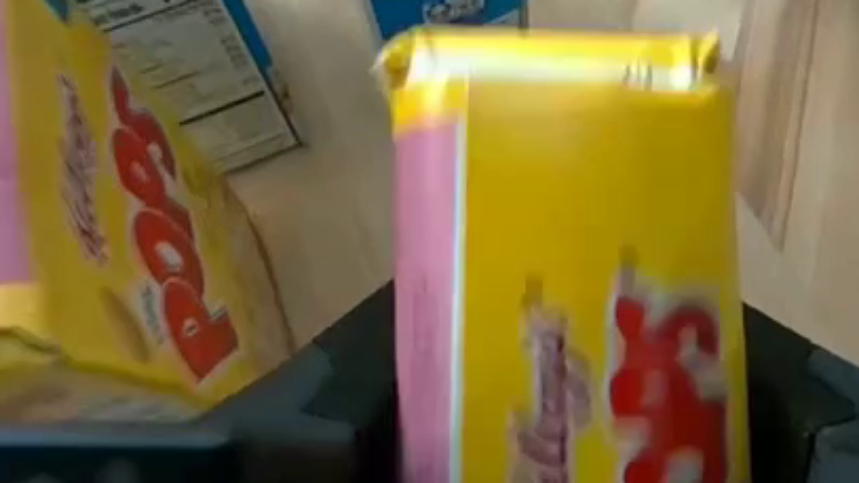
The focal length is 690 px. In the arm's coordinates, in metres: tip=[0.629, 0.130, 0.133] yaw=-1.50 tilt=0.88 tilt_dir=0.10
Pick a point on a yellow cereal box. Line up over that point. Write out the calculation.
Yellow cereal box: at (573, 294)
Going straight down, the gripper lands at: (550, 290)
Offset right in the image ≈ -0.001 m
Offset up in the image ≈ -0.017 m
Image right, in the arm's axes = (cos(yaw), sin(yaw)) = (cos(-1.50), sin(-1.50)) = (0.071, -0.997)
Image up, in the arm's axes = (-sin(yaw), cos(yaw)) = (0.997, 0.071)
Move = offset right × image right + offset up × image up = -0.001 × (0.071, -0.997) + (-0.017) × (0.997, 0.071) = (-0.017, 0.000) m
Target = tip + move = (0.629, 0.130) + (-0.017, 0.000) = (0.612, 0.130) m
Distance to move = √((-0.017)² + 0.000²) = 0.017 m
Lined up before the move (within 0.02 m)? 0.017 < 0.02, so yes
